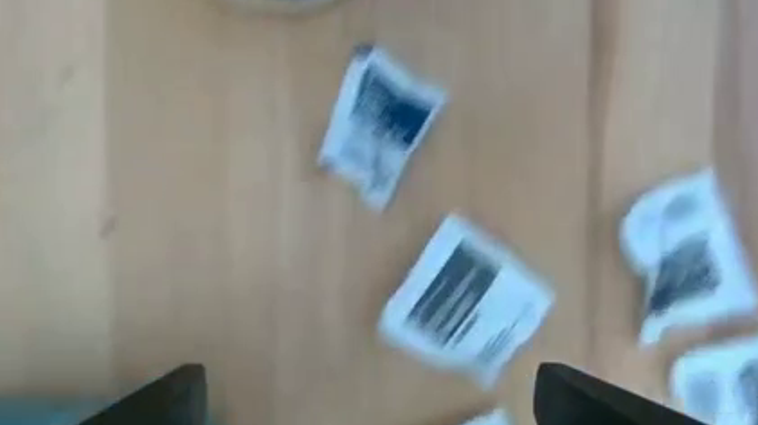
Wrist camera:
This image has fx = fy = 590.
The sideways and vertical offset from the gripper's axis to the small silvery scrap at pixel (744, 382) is 15.3 centimetres right and 5.5 centimetres down.
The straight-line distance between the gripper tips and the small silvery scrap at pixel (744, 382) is 19.0 centimetres.
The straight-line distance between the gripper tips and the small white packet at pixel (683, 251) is 17.1 centimetres.
